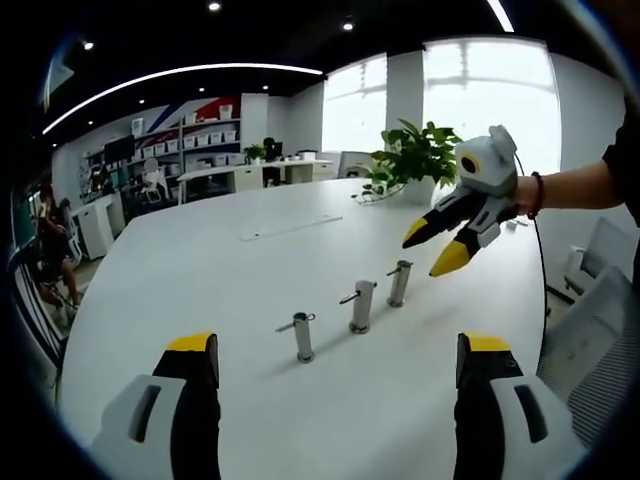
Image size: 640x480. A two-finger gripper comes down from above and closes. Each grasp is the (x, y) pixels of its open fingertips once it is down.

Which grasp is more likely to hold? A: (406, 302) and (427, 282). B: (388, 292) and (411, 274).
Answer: B

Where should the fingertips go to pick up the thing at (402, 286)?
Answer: [[392, 271], [409, 294]]

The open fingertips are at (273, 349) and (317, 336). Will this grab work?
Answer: Yes

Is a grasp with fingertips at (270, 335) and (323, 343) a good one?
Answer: Yes

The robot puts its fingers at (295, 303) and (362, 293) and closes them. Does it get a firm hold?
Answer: No

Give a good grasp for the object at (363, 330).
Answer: [[331, 315], [381, 302]]

